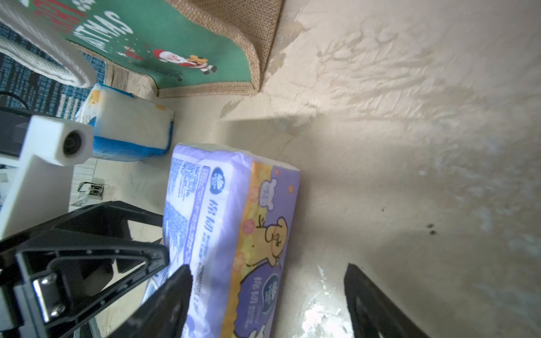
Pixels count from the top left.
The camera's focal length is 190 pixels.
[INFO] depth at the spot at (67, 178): 16.9 cm.
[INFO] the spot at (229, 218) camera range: 10.0 cm.
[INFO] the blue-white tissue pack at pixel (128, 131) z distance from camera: 24.0 cm.
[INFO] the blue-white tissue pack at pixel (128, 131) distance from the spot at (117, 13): 13.2 cm.
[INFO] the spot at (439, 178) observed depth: 9.9 cm.
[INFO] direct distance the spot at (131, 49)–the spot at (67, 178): 12.8 cm.
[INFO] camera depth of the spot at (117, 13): 14.4 cm.
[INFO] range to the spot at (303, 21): 16.6 cm.
